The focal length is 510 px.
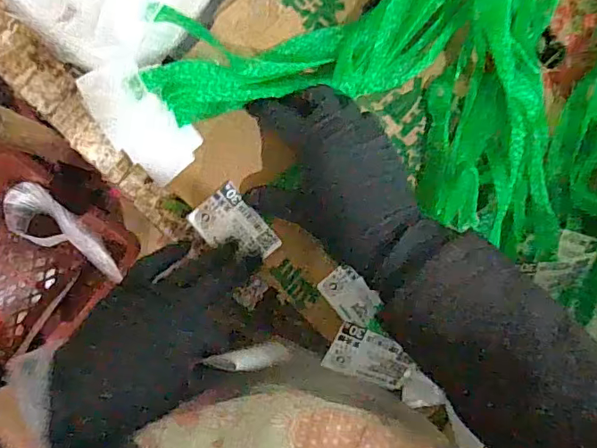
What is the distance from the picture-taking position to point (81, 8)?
12.99 inches

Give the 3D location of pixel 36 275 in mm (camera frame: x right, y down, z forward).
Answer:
(-401, 79, 765)

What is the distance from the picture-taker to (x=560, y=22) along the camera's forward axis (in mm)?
401

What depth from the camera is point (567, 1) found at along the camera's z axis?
397 millimetres

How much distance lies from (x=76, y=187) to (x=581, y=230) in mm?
566

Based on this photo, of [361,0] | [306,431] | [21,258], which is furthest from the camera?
[21,258]

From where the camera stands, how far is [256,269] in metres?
0.369

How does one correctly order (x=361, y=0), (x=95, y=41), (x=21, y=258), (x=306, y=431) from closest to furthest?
(x=306, y=431) < (x=95, y=41) < (x=361, y=0) < (x=21, y=258)

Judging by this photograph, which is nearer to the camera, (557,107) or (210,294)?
(210,294)

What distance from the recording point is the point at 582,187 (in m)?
0.401

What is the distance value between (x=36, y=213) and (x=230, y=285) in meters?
0.510

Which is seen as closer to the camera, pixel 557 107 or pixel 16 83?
pixel 16 83

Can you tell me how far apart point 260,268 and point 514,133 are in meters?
0.205

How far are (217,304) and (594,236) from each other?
0.292 meters

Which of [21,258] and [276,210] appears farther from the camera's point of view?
[21,258]

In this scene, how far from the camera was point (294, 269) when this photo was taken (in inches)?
14.81

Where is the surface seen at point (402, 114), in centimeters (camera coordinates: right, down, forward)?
(7.8, -8.2, 38.5)

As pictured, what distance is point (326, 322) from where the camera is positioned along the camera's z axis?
1.239ft

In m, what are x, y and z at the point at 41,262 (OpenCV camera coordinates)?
(-0.395, 0.060, 0.769)

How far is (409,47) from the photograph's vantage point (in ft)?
1.208

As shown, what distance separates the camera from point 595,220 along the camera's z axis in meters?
0.396

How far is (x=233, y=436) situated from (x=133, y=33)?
0.258 m

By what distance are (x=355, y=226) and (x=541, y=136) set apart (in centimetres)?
14.4
